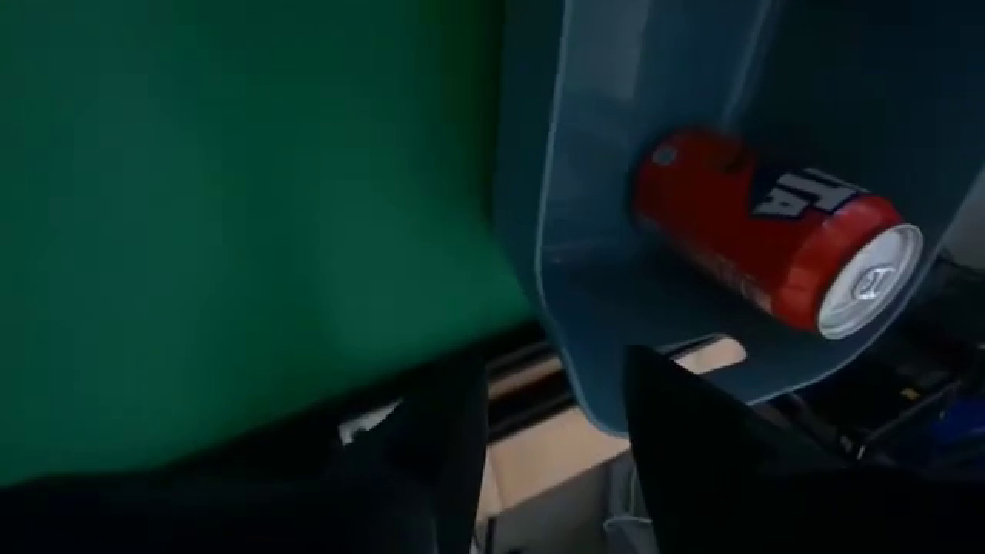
Ignoring sideways offset, the red can seen at (805,240) is ahead of the fingertips along the gripper's pointing direction by 9.2 centimeters.
To line the gripper up with the red can seen at (805,240), it should move 11.0 centimeters to the right and 0.1 centimeters up.
